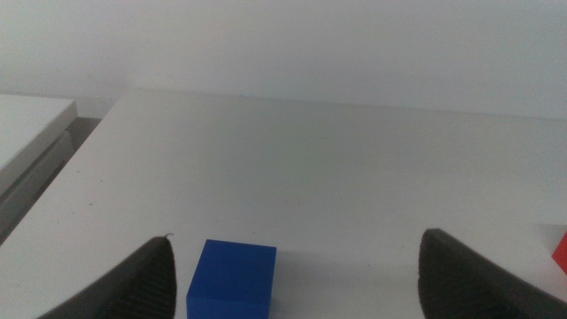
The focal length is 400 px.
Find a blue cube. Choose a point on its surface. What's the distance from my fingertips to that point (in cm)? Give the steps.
Where the fingertips would meet: at (300, 257), depth ≈ 11.9 cm
Blue cube: at (231, 279), depth ≈ 25.7 cm
Forward = object depth − fingertip depth = 25.7 − 11.9 = 13.8 cm
Right of the fingertips ≈ -4.0 cm
Down from the fingertips ≈ 4.7 cm
Distance = √(forward² + right² + down²) = √(13.8² + (-4.0)² + 4.7²) = 15.1 cm
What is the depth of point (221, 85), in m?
0.615
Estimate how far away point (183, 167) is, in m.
0.446
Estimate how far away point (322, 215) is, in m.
0.397
